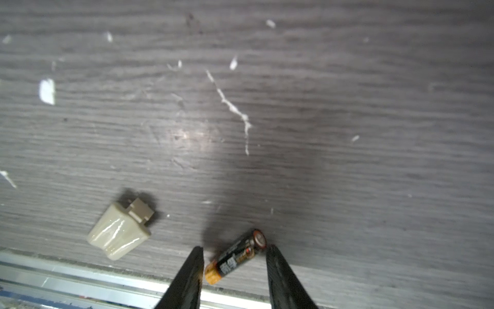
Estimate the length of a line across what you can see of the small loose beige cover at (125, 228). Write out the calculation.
True size ≈ 2.4 cm
Opposite edges: (104, 212), (142, 242)
Apparent size = √((142 − 104)² + (242 − 212)²) = 48 px
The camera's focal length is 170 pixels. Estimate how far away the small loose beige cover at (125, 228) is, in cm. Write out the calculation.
Distance = focal length × true size ÷ apparent size = 170 × 2.4 ÷ 48 = 8.5 cm
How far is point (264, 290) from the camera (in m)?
0.112
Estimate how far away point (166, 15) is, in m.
0.054
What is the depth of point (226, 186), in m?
0.080
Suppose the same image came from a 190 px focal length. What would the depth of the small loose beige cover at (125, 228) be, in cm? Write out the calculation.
Distance = focal length × true size ÷ apparent size = 190 × 2.4 ÷ 48 = 9.5 cm
